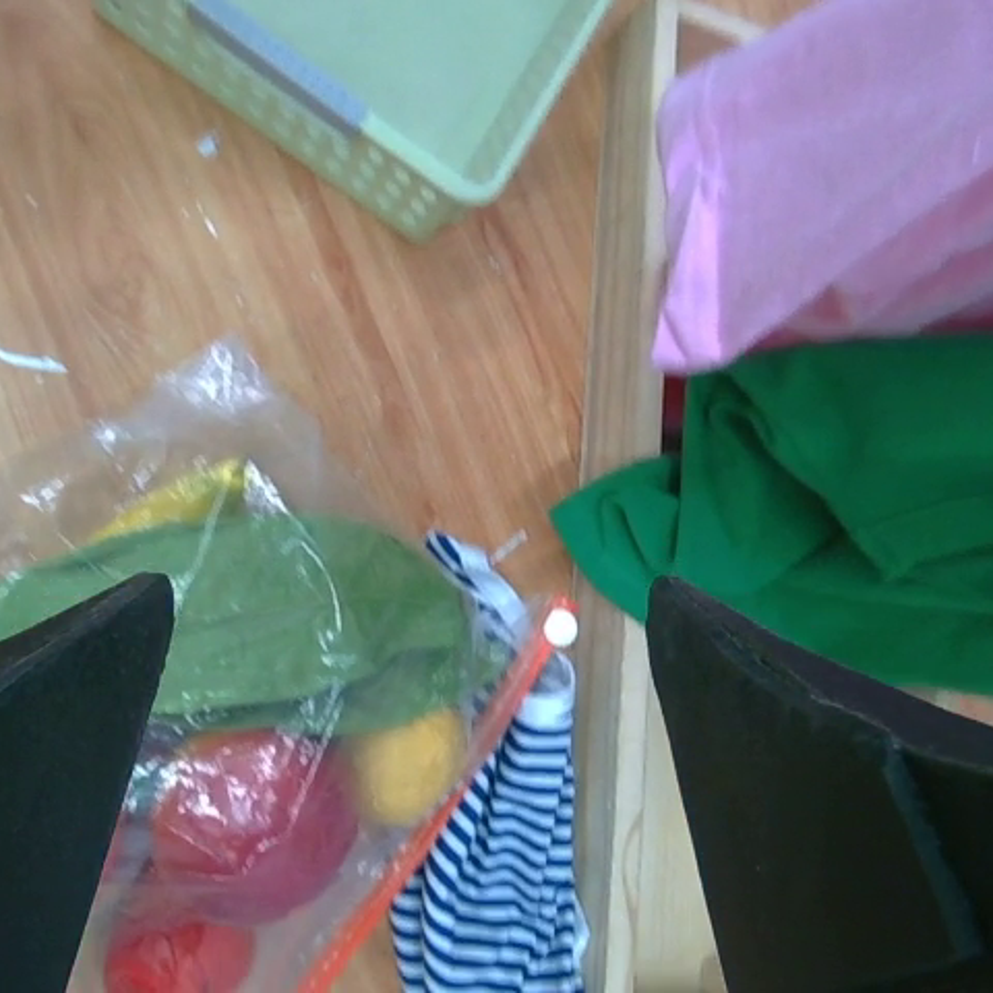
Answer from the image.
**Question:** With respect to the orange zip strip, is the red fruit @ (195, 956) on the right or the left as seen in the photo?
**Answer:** left

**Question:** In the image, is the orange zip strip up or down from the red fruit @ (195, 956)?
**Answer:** up

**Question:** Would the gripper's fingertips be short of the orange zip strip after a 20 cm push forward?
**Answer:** no

